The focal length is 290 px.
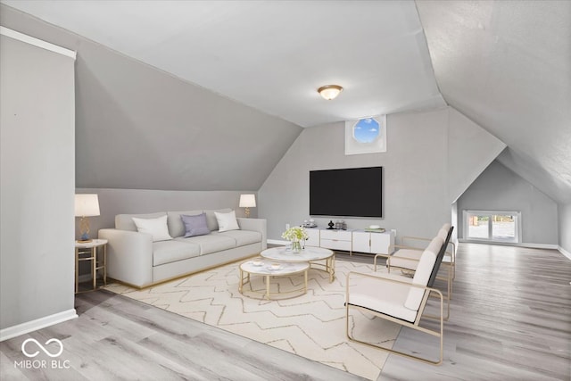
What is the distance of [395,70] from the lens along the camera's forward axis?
12.6 feet

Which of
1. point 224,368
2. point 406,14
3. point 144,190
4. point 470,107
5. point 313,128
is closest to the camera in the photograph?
point 224,368

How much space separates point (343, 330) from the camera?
2.70 m

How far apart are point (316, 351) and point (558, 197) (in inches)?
248

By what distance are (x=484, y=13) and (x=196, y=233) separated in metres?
4.68

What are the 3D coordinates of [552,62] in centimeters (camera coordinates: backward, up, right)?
(-179, 78, 162)

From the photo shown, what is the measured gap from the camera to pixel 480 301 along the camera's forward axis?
3.39 metres

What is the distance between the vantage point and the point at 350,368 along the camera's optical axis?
6.93ft

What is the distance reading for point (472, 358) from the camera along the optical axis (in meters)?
2.22

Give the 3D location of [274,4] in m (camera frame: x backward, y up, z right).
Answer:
(-2.46, 1.55, -0.09)

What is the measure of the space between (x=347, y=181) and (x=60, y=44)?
16.8 feet

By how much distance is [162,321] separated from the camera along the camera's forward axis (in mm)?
2857

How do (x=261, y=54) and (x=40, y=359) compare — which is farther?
(x=261, y=54)

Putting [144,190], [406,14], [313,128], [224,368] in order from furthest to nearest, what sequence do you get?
[313,128]
[144,190]
[406,14]
[224,368]

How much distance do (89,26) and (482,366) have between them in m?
4.40

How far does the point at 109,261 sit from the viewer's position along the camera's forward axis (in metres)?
4.12

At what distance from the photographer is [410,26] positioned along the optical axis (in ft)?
9.18

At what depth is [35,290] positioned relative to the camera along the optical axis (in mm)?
2715

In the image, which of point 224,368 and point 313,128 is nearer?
point 224,368

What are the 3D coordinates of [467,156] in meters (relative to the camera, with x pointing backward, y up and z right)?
(-5.19, 0.60, 3.22)

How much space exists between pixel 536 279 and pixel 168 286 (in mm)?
5232

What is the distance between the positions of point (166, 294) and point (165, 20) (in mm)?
3018

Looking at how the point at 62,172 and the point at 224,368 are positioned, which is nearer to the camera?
the point at 224,368
